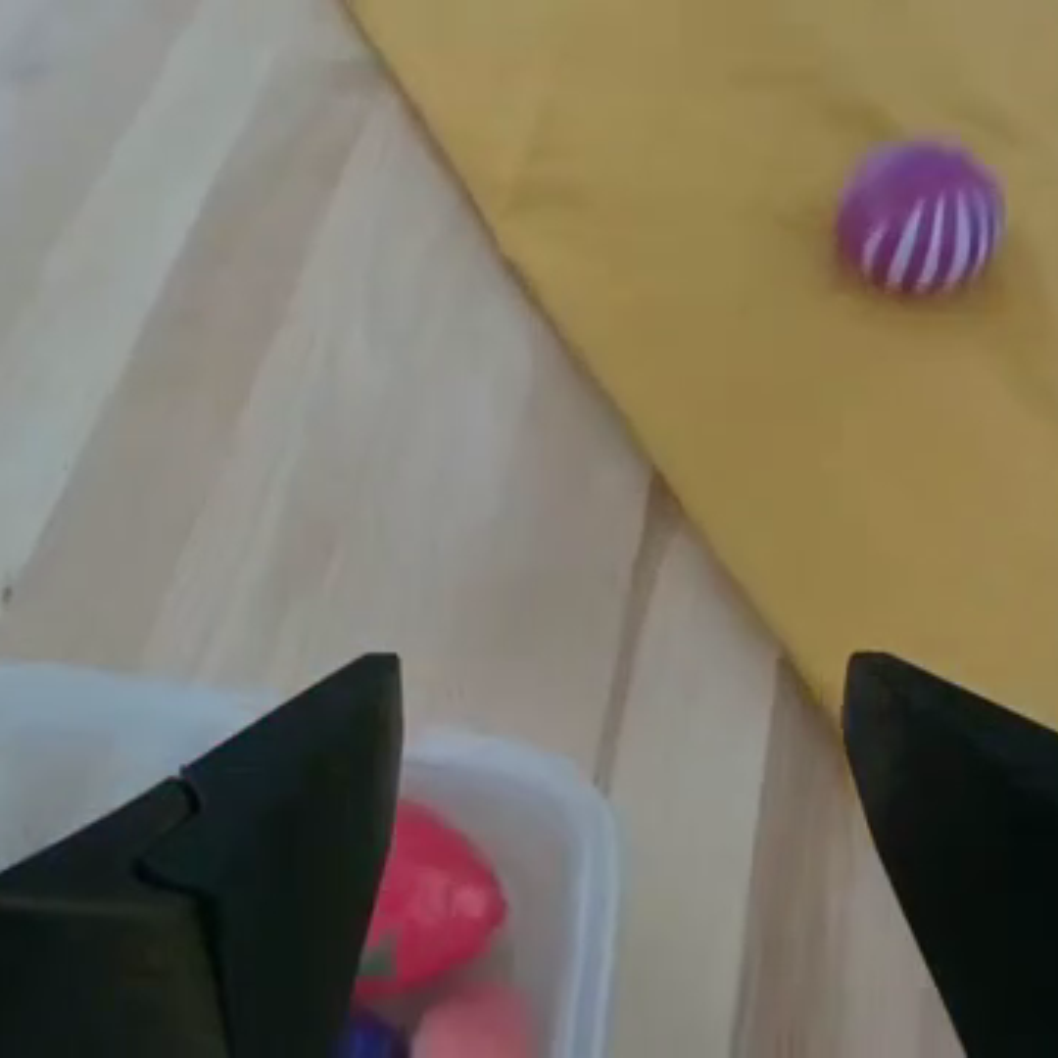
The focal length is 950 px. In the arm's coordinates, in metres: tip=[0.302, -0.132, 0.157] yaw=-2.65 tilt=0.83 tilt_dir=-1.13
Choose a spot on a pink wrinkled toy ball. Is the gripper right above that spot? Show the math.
Pink wrinkled toy ball: pixel (921, 207)
Going straight down, the gripper lands at: (567, 861)
Offset right in the picture ≈ 0.120 m
Offset up in the picture ≈ 0.206 m
Picture right, in the arm's axes = (cos(yaw), sin(yaw)) = (cos(-2.65), sin(-2.65)) = (-0.882, -0.472)
Picture up, in the arm's axes = (-sin(yaw), cos(yaw)) = (0.472, -0.882)
Move = offset right * picture right + offset up * picture up = 0.120 * (-0.882, -0.472) + 0.206 * (0.472, -0.882) = (-0.009, -0.238) m
New position = tip + move = (0.302, -0.132) + (-0.009, -0.238) = (0.293, -0.370) m
Distance to move = sqrt((-0.009)^2 + (-0.238)^2) = 0.238 m
Lined up (within 0.02 m)? 0.238 >= 0.02, so no
